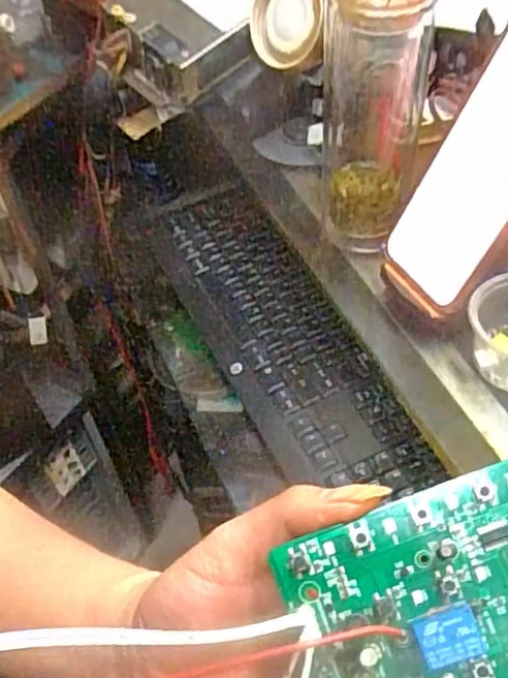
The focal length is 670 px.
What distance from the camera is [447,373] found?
44.8cm

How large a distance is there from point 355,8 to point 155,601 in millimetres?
354

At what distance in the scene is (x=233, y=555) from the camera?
9.17 inches

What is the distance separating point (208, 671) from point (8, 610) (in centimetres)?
11.1

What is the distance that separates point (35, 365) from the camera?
90.8 centimetres

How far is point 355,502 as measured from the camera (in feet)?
0.693

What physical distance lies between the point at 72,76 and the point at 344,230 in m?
0.339

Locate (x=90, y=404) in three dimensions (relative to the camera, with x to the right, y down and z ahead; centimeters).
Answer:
(-22.2, 10.0, 94.2)

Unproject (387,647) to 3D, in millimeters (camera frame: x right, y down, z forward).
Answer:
(44, 102, 201)

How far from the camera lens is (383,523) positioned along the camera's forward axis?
0.214 m

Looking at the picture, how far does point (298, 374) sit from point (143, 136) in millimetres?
284

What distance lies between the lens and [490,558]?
20.4 cm

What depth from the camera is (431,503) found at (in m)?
0.212

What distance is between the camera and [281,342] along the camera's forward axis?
623mm

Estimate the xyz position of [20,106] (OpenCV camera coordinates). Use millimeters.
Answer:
(-218, -206, 726)

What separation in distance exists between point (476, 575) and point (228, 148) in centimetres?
53.4

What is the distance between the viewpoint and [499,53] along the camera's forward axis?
43.4cm
